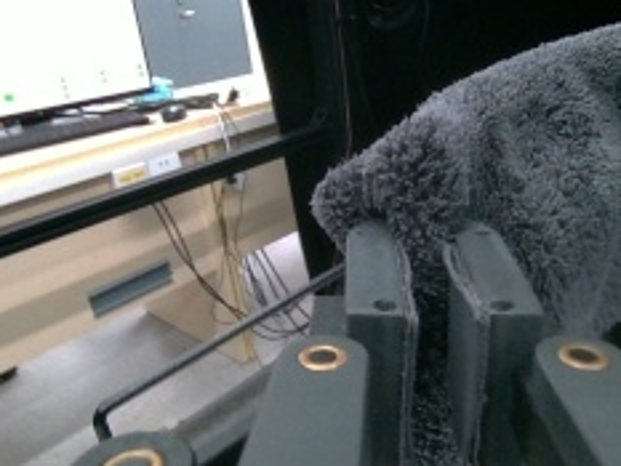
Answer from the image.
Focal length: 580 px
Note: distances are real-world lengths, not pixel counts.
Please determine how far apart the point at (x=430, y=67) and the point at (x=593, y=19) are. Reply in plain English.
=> The segment joining the point at (x=430, y=67) and the point at (x=593, y=19) has a length of 0.39 m.
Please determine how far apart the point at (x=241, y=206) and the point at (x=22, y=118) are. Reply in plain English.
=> The segment joining the point at (x=241, y=206) and the point at (x=22, y=118) has a length of 0.60 m.
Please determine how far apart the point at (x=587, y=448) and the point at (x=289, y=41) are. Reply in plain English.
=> The segment joining the point at (x=587, y=448) and the point at (x=289, y=41) has a length of 1.30 m.
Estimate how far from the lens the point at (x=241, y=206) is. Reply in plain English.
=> Looking through the camera, the point at (x=241, y=206) is about 1.63 m away.
